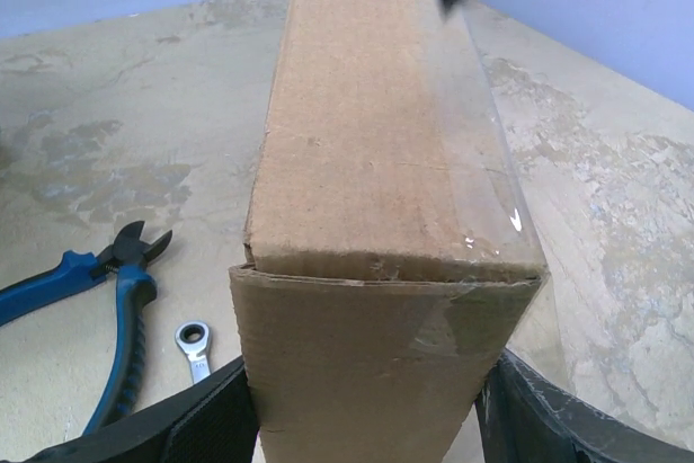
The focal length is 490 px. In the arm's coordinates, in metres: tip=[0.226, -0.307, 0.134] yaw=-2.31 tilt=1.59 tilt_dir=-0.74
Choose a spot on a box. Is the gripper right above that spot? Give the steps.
Box: pixel (384, 286)
Spot straight below the gripper: (378, 354)
Offset right in the image: about -0.002 m
Offset up in the image: about -0.018 m, ignoring height (the point only appears above the landing spot because of the viewpoint)
Image right, in the arm's axes = (cos(yaw), sin(yaw)) = (cos(-2.31), sin(-2.31)) = (-0.674, -0.739)
Image up, in the arm's axes = (-sin(yaw), cos(yaw)) = (0.739, -0.674)
Move = offset right * image right + offset up * image up = -0.002 * (-0.674, -0.739) + (-0.018) * (0.739, -0.674) = (-0.012, 0.014) m
Target = tip + move = (0.226, -0.307) + (-0.012, 0.014) = (0.214, -0.293) m
Distance to move = sqrt((-0.012)^2 + 0.014^2) = 0.018 m
Lined up (within 0.02 m)? 0.018 < 0.02, so yes
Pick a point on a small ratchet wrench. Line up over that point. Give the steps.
Small ratchet wrench: pixel (192, 335)
Spot straight below the gripper: (378, 354)
Offset right in the image: about -0.102 m
Offset up in the image: about 0.083 m
Image right, in the arm's axes = (cos(yaw), sin(yaw)) = (cos(-2.31), sin(-2.31)) = (-0.674, -0.739)
Image up, in the arm's axes = (-sin(yaw), cos(yaw)) = (0.739, -0.674)
Move = offset right * image right + offset up * image up = -0.102 * (-0.674, -0.739) + 0.083 * (0.739, -0.674) = (0.130, 0.019) m
Target = tip + move = (0.226, -0.307) + (0.130, 0.019) = (0.356, -0.288) m
Distance to move = sqrt(0.130^2 + 0.019^2) = 0.131 m
Already lined up (within 0.02 m)? 0.131 >= 0.02, so no
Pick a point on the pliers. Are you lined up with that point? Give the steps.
Pliers: pixel (82, 269)
Spot straight below the gripper: (378, 354)
Offset right in the image: about -0.168 m
Offset up in the image: about 0.109 m
Image right, in the arm's axes = (cos(yaw), sin(yaw)) = (cos(-2.31), sin(-2.31)) = (-0.674, -0.739)
Image up, in the arm's axes = (-sin(yaw), cos(yaw)) = (0.739, -0.674)
Move = offset right * image right + offset up * image up = -0.168 * (-0.674, -0.739) + 0.109 * (0.739, -0.674) = (0.194, 0.051) m
Target = tip + move = (0.226, -0.307) + (0.194, 0.051) = (0.420, -0.256) m
Distance to move = sqrt(0.194^2 + 0.051^2) = 0.201 m
Lined up (within 0.02 m)? 0.201 >= 0.02, so no
